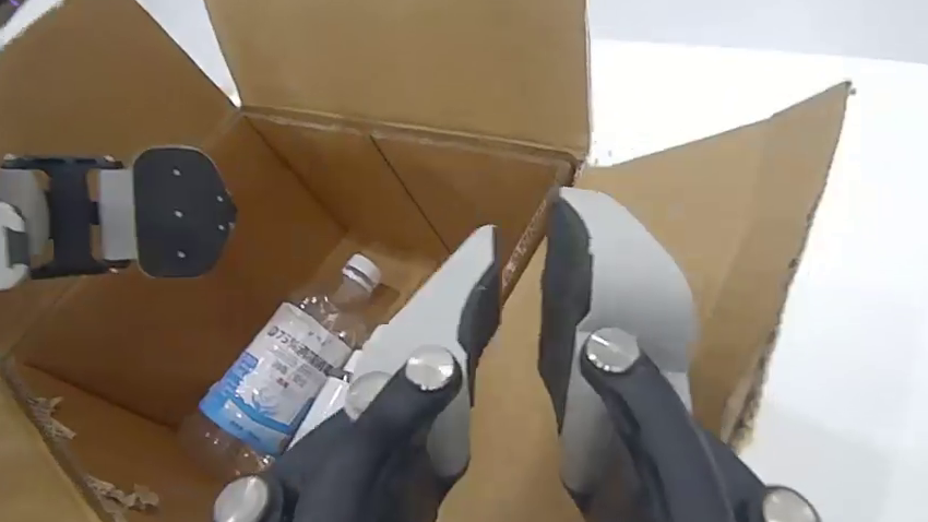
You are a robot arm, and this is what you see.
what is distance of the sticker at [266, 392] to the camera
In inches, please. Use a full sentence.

The camera is separated from the sticker at [266, 392] by 13.8 in.

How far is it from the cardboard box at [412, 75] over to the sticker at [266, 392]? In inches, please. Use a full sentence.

The sticker at [266, 392] lies at a distance from the cardboard box at [412, 75] of about 9.1 in.

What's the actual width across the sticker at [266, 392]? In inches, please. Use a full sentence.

The span of the sticker at [266, 392] from edge to edge is 2.3 in.

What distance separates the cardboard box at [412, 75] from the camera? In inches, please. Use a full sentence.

From the viewpoint of this photo, the cardboard box at [412, 75] is 11.1 in away.

